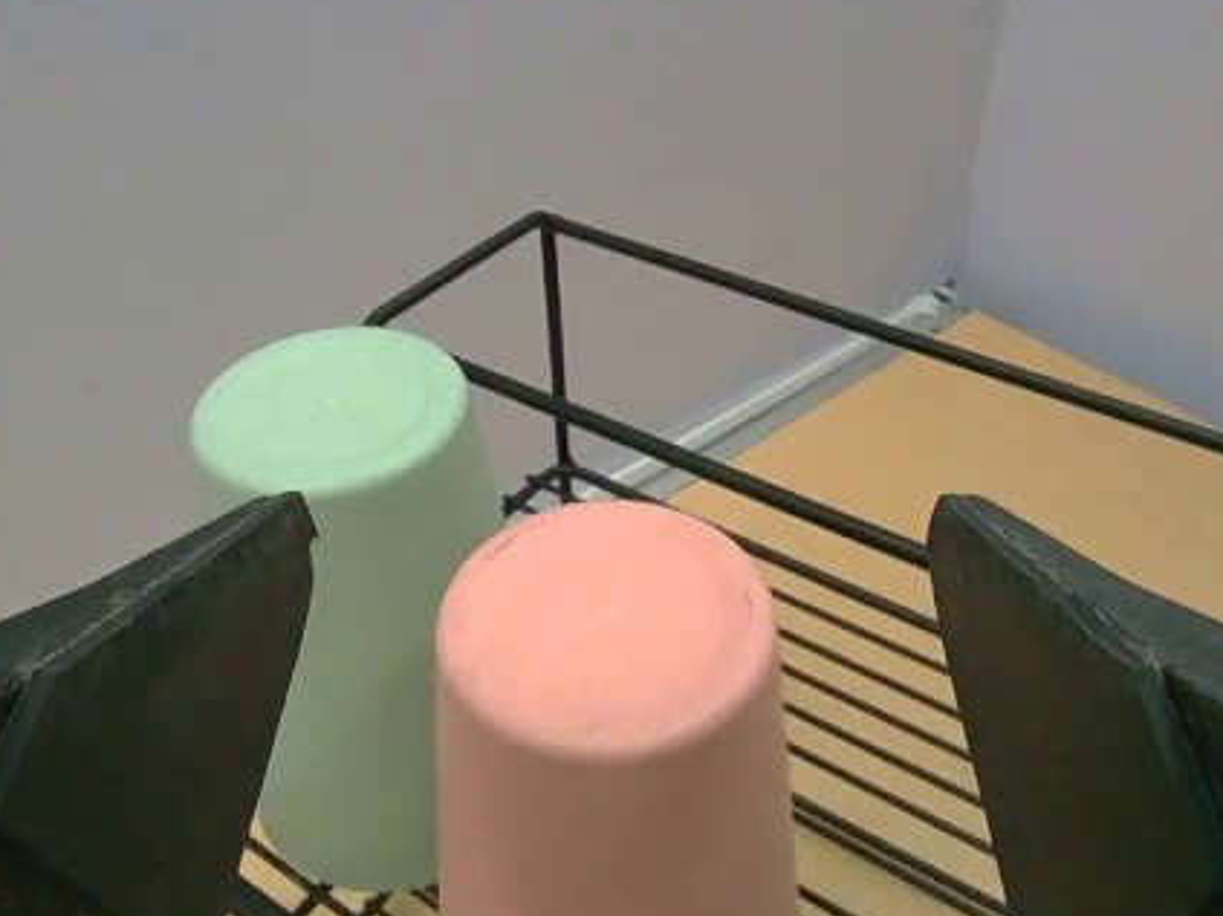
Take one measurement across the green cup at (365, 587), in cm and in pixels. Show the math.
True size ≈ 14.2 cm
Opposite edges: (319, 334), (421, 885)
Apparent size = √((421 − 319)² + (885 − 334)²) = 560 px
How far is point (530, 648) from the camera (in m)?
0.19
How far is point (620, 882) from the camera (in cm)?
19.4
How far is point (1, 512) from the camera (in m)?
0.41
